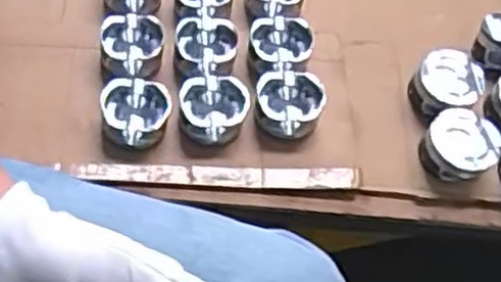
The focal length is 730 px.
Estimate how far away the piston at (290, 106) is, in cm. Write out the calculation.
Endpoints: (290, 69), (290, 143)
Real size ≈ 9.7 cm
Apparent size = 143 - 69 = 74 px
Depth = focal length * real size / apparent size = 730 * 9.7 / 74 = 95.7 cm
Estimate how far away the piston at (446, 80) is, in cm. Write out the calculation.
Endpoints: (409, 83), (484, 83)
Real size ≈ 10.2 cm
Apparent size = 484 - 409 = 75 px
Depth = focal length * real size / apparent size = 730 * 10.2 / 75 = 99.3 cm
